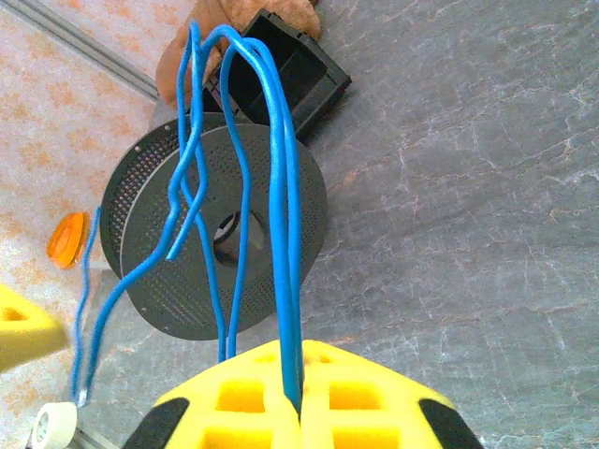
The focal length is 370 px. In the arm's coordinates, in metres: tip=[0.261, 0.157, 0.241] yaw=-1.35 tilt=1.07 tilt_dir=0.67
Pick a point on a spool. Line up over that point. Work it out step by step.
Spool: pixel (140, 224)
Spot straight below the gripper: (507, 384)
Offset right in the picture ≈ -0.173 m
Offset up in the picture ≈ 0.101 m
Picture right, in the arm's axes = (cos(yaw), sin(yaw)) = (cos(-1.35), sin(-1.35)) = (0.219, -0.976)
Picture up, in the arm's axes = (-sin(yaw), cos(yaw)) = (0.976, 0.219)
Move = offset right · picture right + offset up · picture up = -0.173 · (0.219, -0.976) + 0.101 · (0.976, 0.219) = (0.061, 0.191) m
Goal = tip + move = (0.261, 0.157) + (0.061, 0.191) = (0.322, 0.348) m
Length of the move = √(0.061² + 0.191²) = 0.201 m
Lined up before the move (within 0.02 m)? 0.201 ≥ 0.02, so no
